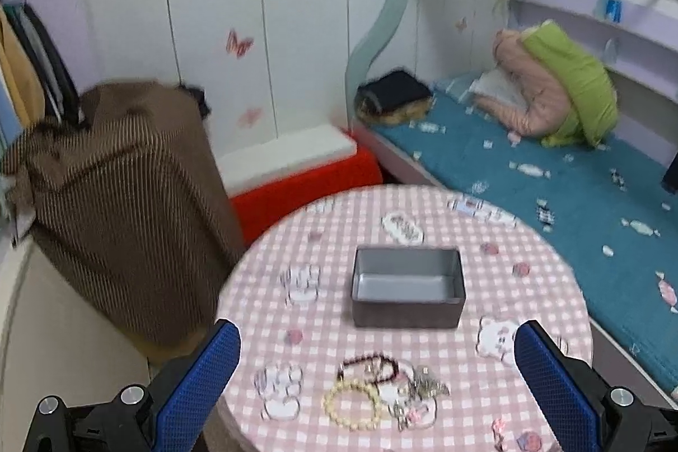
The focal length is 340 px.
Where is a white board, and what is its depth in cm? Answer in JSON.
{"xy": [213, 6], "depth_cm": 106.9}
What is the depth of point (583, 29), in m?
1.42
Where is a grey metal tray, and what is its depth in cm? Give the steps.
Pixel: (400, 287)
Opposite edges: (408, 247), (408, 327)
Size in the image = 327 - 247 = 80 px
Actual size ~ 11.3 cm
Depth = focal length * actual size / size in the image = 340 * 11.3 / 80 = 48.0 cm
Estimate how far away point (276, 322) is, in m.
0.46
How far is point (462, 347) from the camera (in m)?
0.43
